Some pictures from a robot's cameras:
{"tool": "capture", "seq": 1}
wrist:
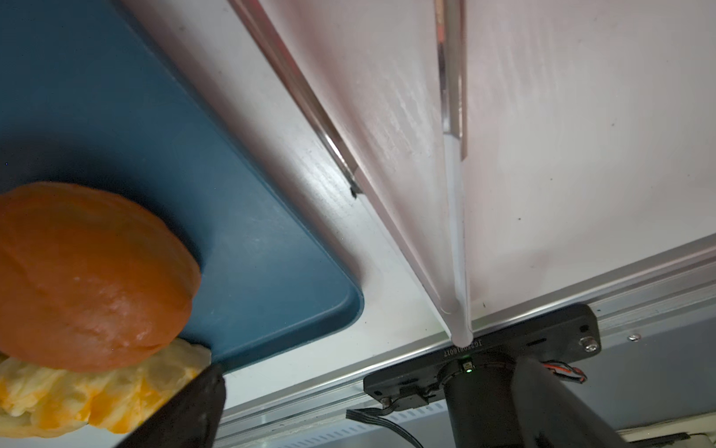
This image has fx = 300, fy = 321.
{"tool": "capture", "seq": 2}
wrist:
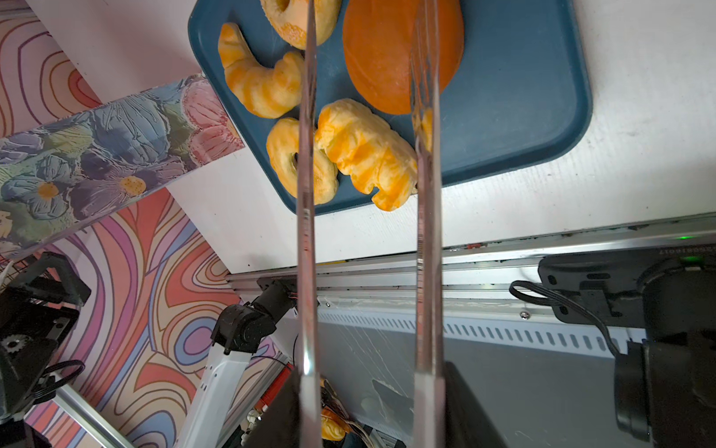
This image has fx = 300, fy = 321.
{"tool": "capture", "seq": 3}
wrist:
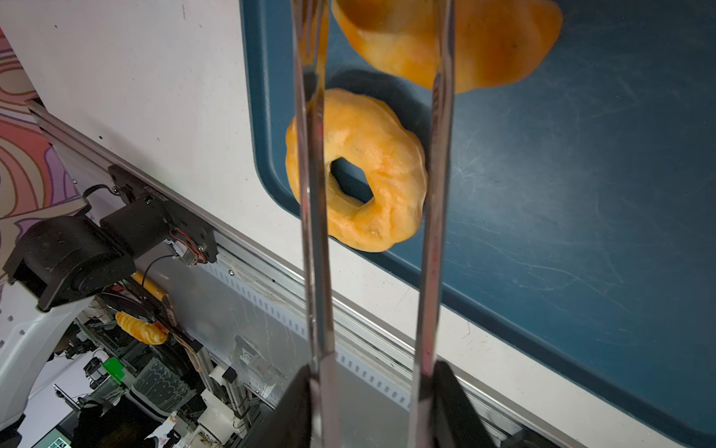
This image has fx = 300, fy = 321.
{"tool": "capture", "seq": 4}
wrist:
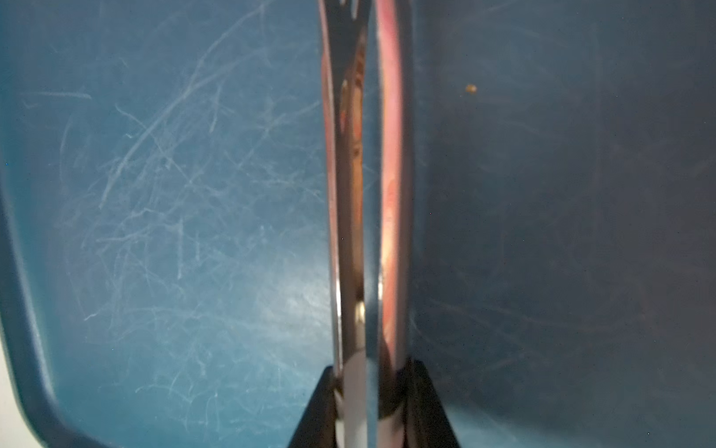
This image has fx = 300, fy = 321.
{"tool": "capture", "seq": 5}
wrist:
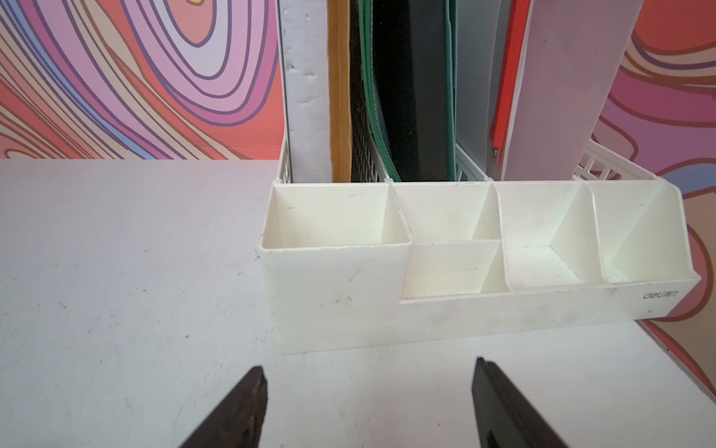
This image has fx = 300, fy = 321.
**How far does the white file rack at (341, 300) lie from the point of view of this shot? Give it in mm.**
~192 millimeters

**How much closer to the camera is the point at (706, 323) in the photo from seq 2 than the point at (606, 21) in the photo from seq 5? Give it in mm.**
46 millimeters

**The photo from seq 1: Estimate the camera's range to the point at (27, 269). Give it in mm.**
~117 millimeters

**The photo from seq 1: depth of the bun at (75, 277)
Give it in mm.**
~120 millimeters

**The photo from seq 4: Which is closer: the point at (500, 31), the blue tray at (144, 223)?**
the point at (500, 31)

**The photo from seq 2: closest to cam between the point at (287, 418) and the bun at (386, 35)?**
the point at (287, 418)

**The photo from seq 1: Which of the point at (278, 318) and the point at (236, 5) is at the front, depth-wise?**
the point at (236, 5)

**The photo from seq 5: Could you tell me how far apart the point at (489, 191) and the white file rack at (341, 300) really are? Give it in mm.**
~137 millimeters

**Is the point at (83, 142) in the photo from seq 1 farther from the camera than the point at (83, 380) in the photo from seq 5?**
no

